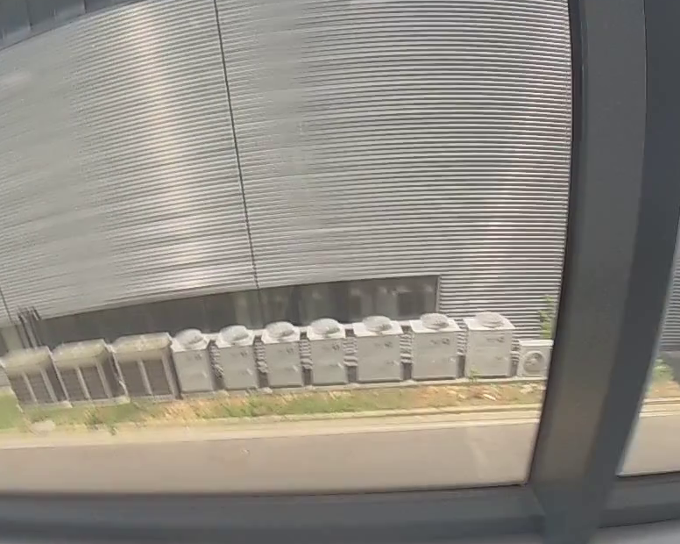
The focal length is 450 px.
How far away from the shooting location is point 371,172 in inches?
26.60

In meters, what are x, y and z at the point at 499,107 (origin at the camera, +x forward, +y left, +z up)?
(0.655, -0.224, 0.238)

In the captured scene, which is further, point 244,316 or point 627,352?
point 244,316

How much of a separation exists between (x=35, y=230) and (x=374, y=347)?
1.961 feet

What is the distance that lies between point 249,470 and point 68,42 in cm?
79.4

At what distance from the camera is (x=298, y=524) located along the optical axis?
0.734 meters

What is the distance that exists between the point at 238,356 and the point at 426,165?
1.364 feet

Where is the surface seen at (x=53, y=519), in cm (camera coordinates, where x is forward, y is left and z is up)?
(73.8, 60.3, -48.6)

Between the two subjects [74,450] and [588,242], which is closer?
[588,242]

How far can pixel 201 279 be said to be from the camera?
2.331 feet

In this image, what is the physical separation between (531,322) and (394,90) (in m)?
0.407

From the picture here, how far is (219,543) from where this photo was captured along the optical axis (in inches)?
29.25

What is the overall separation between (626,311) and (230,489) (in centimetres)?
75.2

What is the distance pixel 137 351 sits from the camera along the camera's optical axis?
2.426 feet

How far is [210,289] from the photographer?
71.4 centimetres

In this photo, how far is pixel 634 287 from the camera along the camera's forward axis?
546mm

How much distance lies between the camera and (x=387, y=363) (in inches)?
29.58

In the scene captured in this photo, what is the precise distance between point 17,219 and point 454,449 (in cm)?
87.4

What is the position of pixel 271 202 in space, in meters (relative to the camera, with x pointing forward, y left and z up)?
(0.684, 0.098, 0.104)

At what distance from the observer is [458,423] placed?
2.564ft
